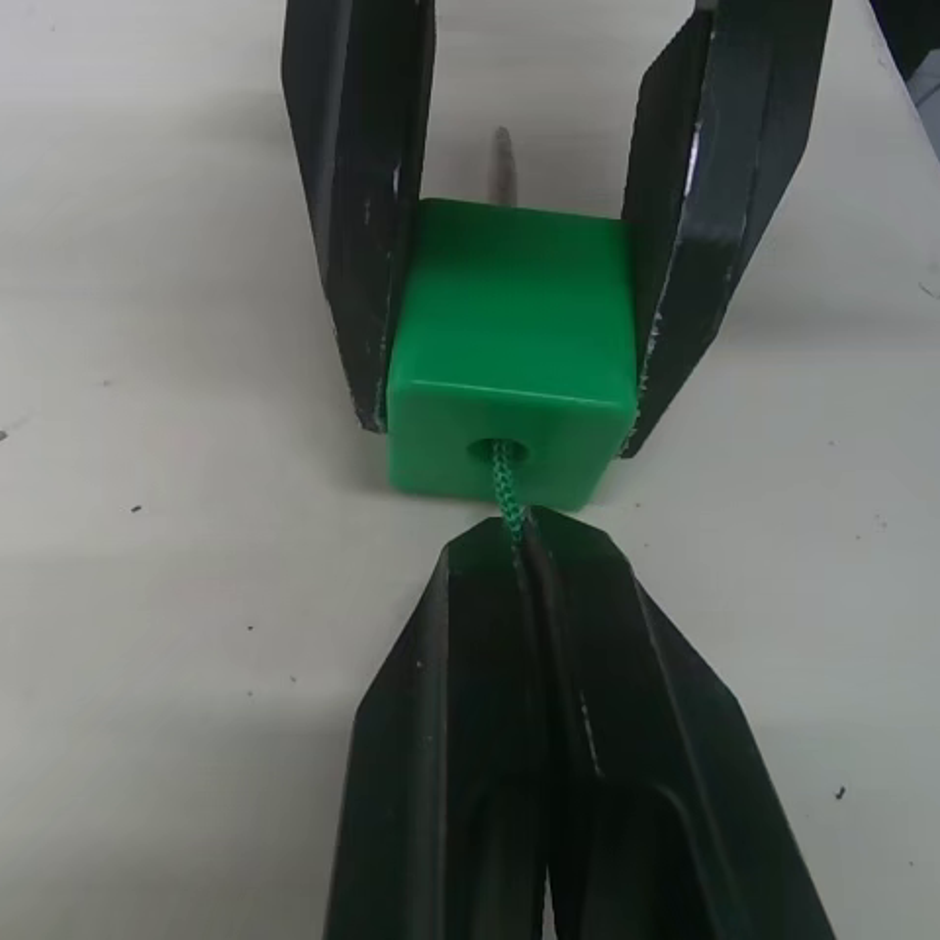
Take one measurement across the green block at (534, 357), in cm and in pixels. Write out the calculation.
Physical span ≈ 2.6 cm
Edges: (396, 342), (634, 368)
Apparent span = √((634 − 396)² + (368 − 342)²) = 239 px
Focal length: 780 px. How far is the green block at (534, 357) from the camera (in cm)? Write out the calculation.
Distance from the camera = focal length × physical span ÷ apparent span = 780 × 2.6 ÷ 239 = 8.5 cm
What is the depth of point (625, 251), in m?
0.092
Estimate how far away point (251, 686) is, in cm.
9.1
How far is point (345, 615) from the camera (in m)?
0.096
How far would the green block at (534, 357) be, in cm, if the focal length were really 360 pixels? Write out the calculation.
Distance from the camera = focal length × physical span ÷ apparent span = 360 × 2.6 ÷ 239 = 3.9 cm
